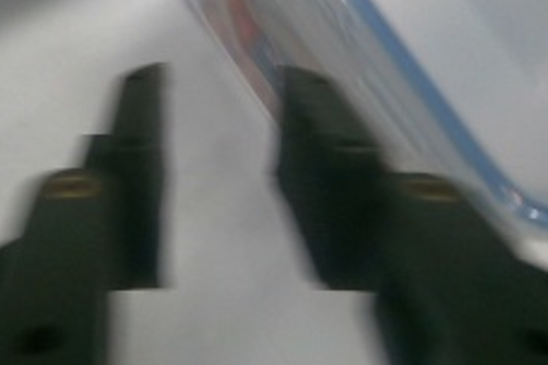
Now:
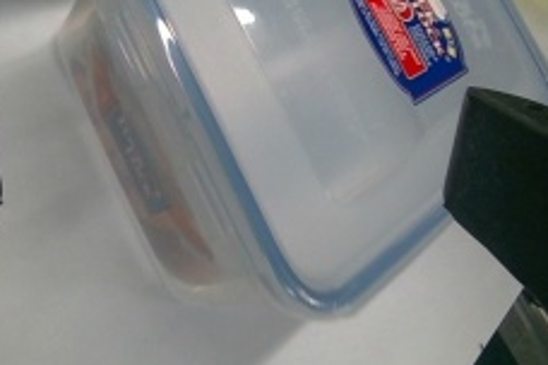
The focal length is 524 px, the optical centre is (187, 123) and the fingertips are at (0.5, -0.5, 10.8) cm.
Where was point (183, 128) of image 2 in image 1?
[345, 36]
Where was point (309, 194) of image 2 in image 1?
[514, 89]
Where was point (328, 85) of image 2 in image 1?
out of view
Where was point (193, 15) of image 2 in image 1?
out of view
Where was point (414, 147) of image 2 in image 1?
out of view
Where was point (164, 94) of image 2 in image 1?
[318, 3]
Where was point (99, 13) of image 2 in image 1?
out of view
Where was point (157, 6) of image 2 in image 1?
out of view
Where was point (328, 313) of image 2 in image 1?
out of view
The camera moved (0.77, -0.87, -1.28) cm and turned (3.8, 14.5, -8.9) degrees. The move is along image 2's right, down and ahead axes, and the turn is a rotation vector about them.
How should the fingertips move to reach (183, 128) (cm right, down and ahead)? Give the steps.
Match in image 1: (345, 36)
Lens distortion: small
With the camera's turn undone = (345, 36) rotated by (-3.8, -14.5, 8.9) degrees = (216, 89)
Disparity in y = 89 - 128 = -39 px
Pixels from centre = 89 - 123 = -34 px
Depth = (focal length * move down - pixels from centre * move ahead) / disparity = (524 * (-0.87) - (-34) * (-1.28)) / (-39) = (-455.88 - 43.52) / (-39) = -499.4 / (-39) = 12.8 cm
Right of the camera = (x - centre x) * depth / focal length = (183 - 187) * 12.8 / 524 = -0.1 cm
Down from the camera = (y - centre y) * depth / focal length = (128 - 123) * 12.8 / 524 = 0.1 cm
From the fingertips = (right, down, depth) - fingertips = (-0.1, 0.1, 12.8) - (0.5, -0.5, 10.8) = (-0.6, 0.6, 2.0) cm
Would closing now pinch that exact spot? no
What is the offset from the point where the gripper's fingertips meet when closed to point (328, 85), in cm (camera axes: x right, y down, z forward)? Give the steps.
Match in image 1: out of view, so can't triangulate
Estimated depth: about 14.9 cm
Right of the camera = (x - centre x) * depth / focal length = (328 - 187) * 14.9 / 524 = 4.0 cm
Down from the camera = (y - centre y) * depth / focal length = (85 - 123) * 14.9 / 524 = -1.1 cm
From the fingertips = (right, down, depth) - fingertips = (4.0, -1.1, 14.9) - (0.5, -0.5, 10.8) = (3.5, -0.6, 4.1) cm
Would closing now pinch that exact spot? no
